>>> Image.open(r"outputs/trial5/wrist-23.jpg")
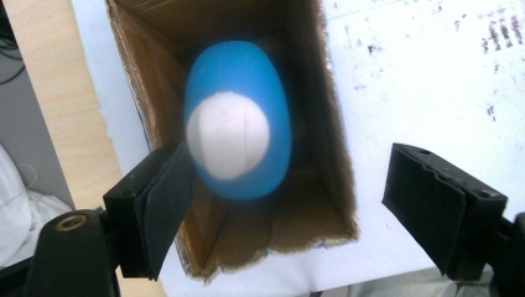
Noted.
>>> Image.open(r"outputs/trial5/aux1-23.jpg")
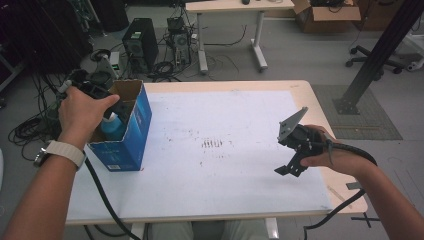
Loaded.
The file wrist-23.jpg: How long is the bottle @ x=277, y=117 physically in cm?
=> In real life, the bottle @ x=277, y=117 is about 8.3 cm long.
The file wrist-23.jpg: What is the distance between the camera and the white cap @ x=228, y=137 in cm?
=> From the look of it, the white cap @ x=228, y=137 is 9.7 cm from the camera.
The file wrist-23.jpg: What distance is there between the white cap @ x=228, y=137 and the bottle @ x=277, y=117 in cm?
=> Taking depth into account, the white cap @ x=228, y=137 and the bottle @ x=277, y=117 are 3.6 cm apart.
